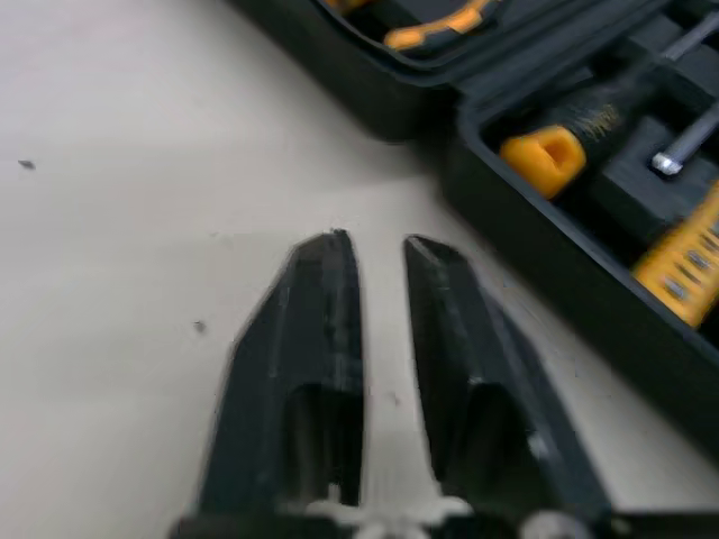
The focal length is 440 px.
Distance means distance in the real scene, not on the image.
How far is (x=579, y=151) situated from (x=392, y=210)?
0.056 meters

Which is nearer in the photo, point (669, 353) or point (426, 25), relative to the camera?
point (669, 353)

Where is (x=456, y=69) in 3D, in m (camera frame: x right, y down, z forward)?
(0.029, -0.060, 0.131)

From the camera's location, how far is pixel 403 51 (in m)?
0.131

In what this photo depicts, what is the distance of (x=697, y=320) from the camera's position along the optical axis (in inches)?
4.28

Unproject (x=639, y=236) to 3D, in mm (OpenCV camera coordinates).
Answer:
(78, -9, 123)

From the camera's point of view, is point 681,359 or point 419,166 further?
point 419,166

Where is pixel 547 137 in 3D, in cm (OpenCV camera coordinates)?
(5.3, -3.8, 12.5)

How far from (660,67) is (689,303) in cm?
8.7

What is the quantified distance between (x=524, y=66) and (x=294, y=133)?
74 millimetres

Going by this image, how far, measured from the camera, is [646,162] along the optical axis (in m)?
0.129

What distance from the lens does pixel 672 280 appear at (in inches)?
4.37

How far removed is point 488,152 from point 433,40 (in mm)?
43

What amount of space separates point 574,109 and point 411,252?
8.4 centimetres

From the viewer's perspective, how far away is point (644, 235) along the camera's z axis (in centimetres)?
12.2

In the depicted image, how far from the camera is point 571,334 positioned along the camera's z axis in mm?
121

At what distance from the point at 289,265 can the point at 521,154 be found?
81 millimetres

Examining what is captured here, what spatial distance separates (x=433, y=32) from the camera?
135 mm

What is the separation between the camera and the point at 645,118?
14.0 centimetres

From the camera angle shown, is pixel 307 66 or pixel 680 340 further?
pixel 307 66

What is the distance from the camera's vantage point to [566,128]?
127mm
